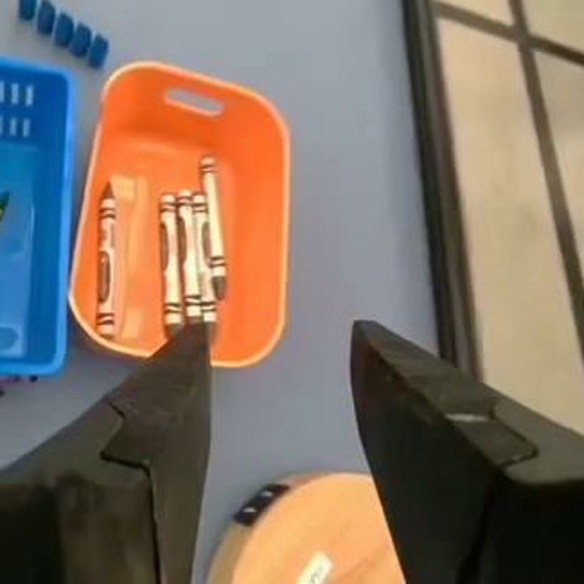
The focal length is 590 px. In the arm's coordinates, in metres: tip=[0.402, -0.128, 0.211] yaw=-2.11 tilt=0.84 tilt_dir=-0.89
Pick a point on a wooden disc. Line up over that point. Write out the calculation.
Wooden disc: pixel (306, 532)
Going straight down, the gripper lands at: (91, 458)
Error right in the image ≈ 0.103 m
Error up in the image ≈ -0.033 m
Image right, in the arm's axes = (cos(yaw), sin(yaw)) = (cos(-2.11), sin(-2.11)) = (-0.513, -0.858)
Image up, in the arm's axes = (-sin(yaw), cos(yaw)) = (0.858, -0.513)
Move = error right × image right + error up × image up = 0.103 × (-0.513, -0.858) + (-0.033) × (0.858, -0.513) = (-0.081, -0.071) m
Target = tip + move = (0.402, -0.128) + (-0.081, -0.071) = (0.321, -0.199) m
Distance to move = √((-0.081)² + (-0.071)²) = 0.108 m
Lined up before moving (within 0.02 m)? 0.108 ≥ 0.02, so no
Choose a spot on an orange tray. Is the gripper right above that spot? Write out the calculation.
Orange tray: pixel (178, 115)
Going straight down, the gripper lands at: (91, 458)
Error right in the image ≈ 0.026 m
Error up in the image ≈ 0.189 m
Image right, in the arm's axes = (cos(yaw), sin(yaw)) = (cos(-2.11), sin(-2.11)) = (-0.513, -0.858)
Image up, in the arm's axes = (-sin(yaw), cos(yaw)) = (0.858, -0.513)
Move = error right × image right + error up × image up = 0.026 × (-0.513, -0.858) + 0.189 × (0.858, -0.513) = (0.149, -0.119) m
Target = tip + move = (0.402, -0.128) + (0.149, -0.119) = (0.551, -0.247) m
Distance to move = √(0.149² + (-0.119)²) = 0.191 m
Lined up (within 0.02 m)? 0.191 ≥ 0.02, so no
